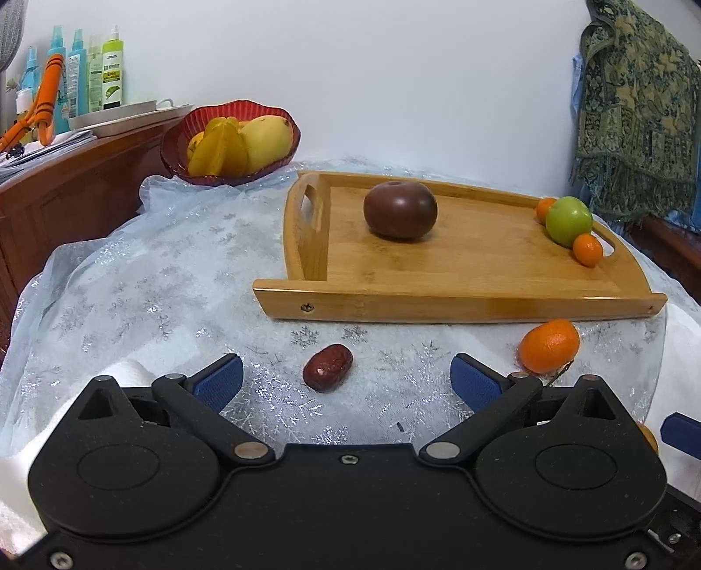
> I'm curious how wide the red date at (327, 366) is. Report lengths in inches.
Around 0.8 inches, I'd say.
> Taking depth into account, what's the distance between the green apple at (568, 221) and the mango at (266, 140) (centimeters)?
About 39.3 centimeters.
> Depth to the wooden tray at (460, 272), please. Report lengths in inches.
9.9 inches or so.
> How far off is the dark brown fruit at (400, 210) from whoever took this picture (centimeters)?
I'd estimate 26.7 centimeters.
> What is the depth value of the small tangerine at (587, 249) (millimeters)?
It's about 274 millimeters away.
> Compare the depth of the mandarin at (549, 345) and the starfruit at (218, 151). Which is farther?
The starfruit is further.
